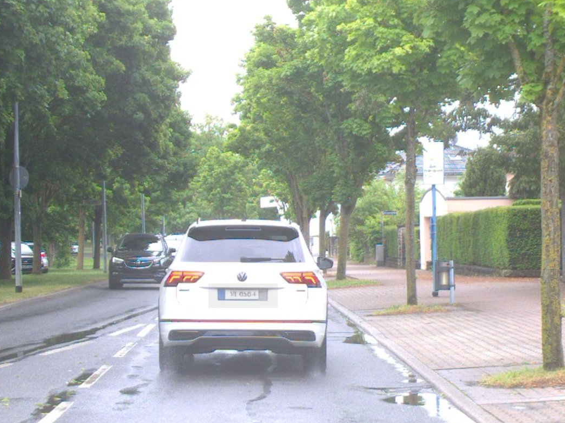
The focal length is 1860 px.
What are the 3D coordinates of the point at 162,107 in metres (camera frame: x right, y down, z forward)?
(-3.74, -3.23, 58.05)

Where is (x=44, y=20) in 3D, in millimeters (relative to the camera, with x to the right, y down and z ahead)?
(-4608, -3675, 36100)

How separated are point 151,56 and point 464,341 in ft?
112

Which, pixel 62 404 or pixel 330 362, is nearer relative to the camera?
pixel 62 404

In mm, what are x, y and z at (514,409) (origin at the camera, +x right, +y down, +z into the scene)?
(1906, 1615, 15306)

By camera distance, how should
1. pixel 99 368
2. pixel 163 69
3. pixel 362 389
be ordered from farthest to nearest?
pixel 163 69
pixel 99 368
pixel 362 389

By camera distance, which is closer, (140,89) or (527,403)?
(527,403)

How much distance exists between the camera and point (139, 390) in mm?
16628

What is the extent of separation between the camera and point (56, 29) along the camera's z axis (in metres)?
37.9

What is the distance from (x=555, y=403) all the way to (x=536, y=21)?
14.1ft

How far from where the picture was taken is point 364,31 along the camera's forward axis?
34.8m

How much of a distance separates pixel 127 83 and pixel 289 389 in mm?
43177

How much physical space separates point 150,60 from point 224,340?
129 ft

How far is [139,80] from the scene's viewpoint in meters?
58.4

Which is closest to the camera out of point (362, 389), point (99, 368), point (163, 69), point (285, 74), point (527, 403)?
point (527, 403)

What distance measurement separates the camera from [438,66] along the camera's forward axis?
34388 mm

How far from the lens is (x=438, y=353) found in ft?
74.7

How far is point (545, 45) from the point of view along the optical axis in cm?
1826

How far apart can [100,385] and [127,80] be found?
4182cm

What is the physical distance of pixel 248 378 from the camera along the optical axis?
19125 mm

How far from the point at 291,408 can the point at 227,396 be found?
1.37 metres

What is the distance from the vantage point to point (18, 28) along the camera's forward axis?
36518mm

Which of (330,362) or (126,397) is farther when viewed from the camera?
(330,362)
